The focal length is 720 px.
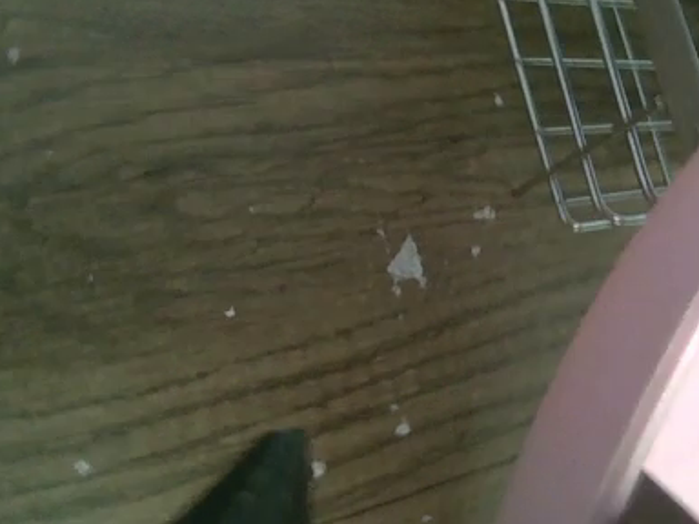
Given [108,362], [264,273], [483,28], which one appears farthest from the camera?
[483,28]

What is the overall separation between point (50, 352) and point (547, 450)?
17.5 centimetres

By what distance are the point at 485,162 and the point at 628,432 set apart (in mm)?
233

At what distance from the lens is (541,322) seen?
0.919ft

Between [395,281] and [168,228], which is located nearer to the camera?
[168,228]

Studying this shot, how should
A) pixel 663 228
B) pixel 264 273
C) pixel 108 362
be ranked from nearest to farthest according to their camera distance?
pixel 663 228, pixel 108 362, pixel 264 273

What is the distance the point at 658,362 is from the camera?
6.3 centimetres

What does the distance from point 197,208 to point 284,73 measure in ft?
0.20

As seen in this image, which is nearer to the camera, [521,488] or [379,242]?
[521,488]

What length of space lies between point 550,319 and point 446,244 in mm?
54

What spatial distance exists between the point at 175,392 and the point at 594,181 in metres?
0.19

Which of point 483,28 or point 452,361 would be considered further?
point 483,28

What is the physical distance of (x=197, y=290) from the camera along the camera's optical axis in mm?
232

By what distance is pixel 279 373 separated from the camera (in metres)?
0.24

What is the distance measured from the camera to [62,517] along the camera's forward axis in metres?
0.20

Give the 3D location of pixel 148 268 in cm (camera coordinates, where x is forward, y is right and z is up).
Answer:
(22.8, -6.1, -0.2)

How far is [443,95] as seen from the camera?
11.30 inches

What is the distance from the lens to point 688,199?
0.07 meters

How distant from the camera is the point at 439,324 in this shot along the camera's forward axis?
262 mm

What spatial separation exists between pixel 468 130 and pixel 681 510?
236mm

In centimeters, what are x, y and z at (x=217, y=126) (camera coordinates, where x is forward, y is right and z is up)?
(24.7, -4.5, 4.7)

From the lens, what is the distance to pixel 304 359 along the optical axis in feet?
0.79

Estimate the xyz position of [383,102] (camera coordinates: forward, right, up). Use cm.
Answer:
(27.5, 1.3, 6.2)
